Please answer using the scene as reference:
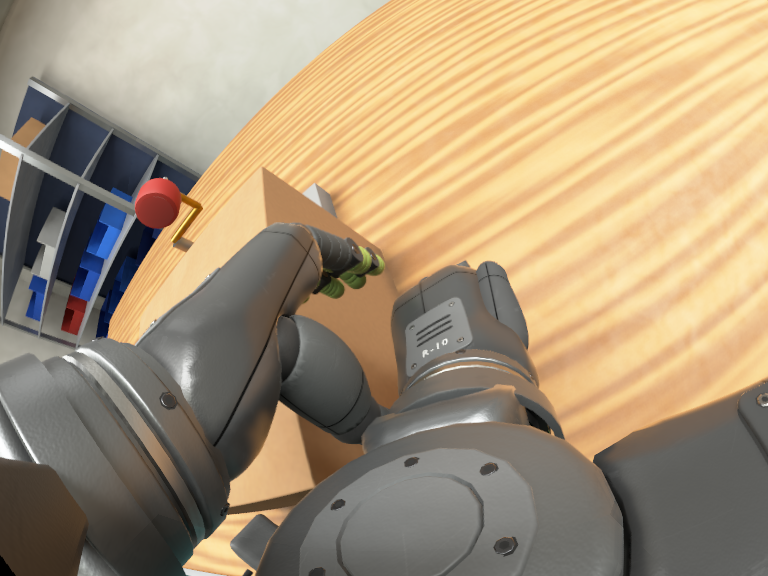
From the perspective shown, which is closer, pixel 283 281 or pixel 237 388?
pixel 237 388

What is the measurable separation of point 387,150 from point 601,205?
433 mm

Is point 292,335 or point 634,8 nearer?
point 292,335

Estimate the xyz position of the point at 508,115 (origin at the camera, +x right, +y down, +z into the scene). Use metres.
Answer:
(0.219, -0.304, 0.508)

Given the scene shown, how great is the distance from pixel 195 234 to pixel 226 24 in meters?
2.30

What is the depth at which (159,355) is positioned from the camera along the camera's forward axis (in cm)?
6.7

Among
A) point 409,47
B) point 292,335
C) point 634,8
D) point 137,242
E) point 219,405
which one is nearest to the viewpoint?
point 219,405

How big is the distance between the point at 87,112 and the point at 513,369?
3567mm

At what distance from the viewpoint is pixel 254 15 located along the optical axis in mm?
2036

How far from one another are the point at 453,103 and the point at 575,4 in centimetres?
44.2

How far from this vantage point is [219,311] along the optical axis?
80 millimetres

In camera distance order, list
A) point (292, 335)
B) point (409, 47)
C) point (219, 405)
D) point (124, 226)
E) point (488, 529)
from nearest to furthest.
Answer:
point (488, 529) < point (219, 405) < point (292, 335) < point (409, 47) < point (124, 226)

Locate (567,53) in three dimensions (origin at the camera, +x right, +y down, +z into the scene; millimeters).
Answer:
(359, -459, 473)

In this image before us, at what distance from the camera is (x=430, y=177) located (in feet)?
1.84

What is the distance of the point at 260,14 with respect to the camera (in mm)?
2048

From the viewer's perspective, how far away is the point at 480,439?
62 mm

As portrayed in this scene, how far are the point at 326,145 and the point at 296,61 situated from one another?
8.325ft

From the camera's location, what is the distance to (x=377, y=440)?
3.37 inches

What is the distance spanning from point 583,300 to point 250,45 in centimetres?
320.5

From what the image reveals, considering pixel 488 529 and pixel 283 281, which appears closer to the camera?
pixel 488 529

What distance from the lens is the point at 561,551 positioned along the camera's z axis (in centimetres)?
3.0

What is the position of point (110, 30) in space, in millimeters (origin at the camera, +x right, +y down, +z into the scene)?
(-2329, -2192, 1542)

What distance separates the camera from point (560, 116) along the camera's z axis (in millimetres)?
448
